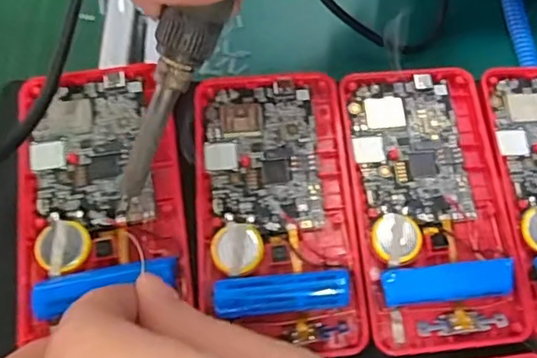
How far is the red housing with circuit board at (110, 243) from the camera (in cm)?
23.6
